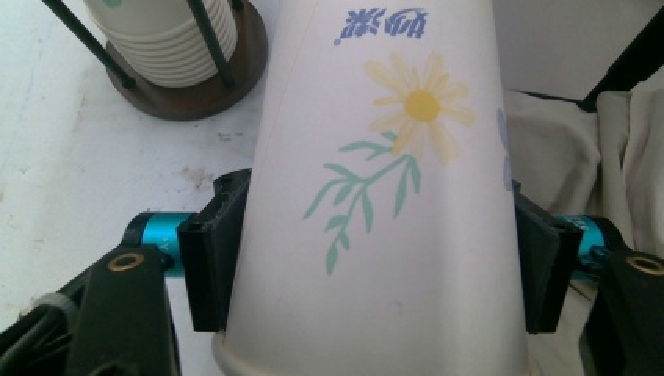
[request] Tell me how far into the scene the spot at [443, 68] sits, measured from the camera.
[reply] around 7.1 cm
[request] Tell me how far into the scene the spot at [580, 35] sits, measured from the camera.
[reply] around 98.3 cm
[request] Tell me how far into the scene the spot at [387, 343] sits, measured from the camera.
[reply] around 6.2 cm
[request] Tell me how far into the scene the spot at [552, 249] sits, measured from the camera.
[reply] around 6.9 cm
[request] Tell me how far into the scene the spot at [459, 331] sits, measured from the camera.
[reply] around 6.2 cm
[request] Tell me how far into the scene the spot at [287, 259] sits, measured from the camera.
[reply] around 6.8 cm
